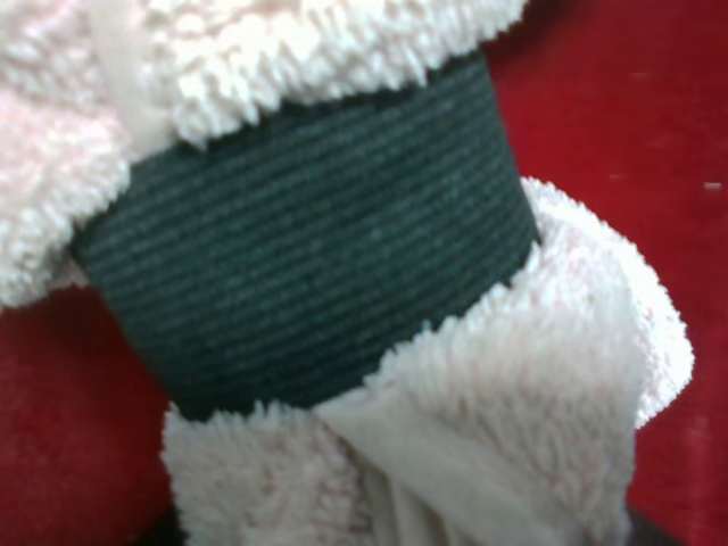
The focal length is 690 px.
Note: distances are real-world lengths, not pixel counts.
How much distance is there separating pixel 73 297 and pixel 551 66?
183 mm

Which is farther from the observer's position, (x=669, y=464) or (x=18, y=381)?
(x=669, y=464)

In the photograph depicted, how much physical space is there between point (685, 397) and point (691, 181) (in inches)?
3.32

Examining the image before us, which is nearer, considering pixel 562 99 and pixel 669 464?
pixel 562 99

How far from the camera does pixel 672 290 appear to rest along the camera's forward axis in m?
0.263

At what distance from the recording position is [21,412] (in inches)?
9.72

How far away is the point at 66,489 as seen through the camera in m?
0.255

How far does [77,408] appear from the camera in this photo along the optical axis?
0.818 feet

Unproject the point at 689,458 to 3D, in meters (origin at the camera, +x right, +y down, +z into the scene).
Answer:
(0.129, 0.074, 0.279)

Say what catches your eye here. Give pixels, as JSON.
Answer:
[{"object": "towel", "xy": [511, 399]}]

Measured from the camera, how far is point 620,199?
0.254 meters

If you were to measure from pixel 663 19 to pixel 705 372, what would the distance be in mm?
133

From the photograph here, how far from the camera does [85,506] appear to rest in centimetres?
25.7

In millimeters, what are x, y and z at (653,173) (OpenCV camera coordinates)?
(104, -37, 253)

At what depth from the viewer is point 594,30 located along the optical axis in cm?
24.0

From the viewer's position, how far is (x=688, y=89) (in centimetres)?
24.8

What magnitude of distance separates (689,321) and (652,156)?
0.066m
